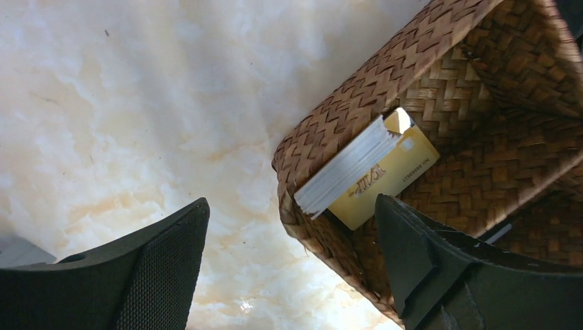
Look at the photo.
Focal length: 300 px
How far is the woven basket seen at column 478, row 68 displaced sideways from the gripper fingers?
122mm right
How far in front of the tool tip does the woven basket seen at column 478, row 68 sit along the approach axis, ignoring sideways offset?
96mm
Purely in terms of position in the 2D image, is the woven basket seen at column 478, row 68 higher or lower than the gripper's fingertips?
higher
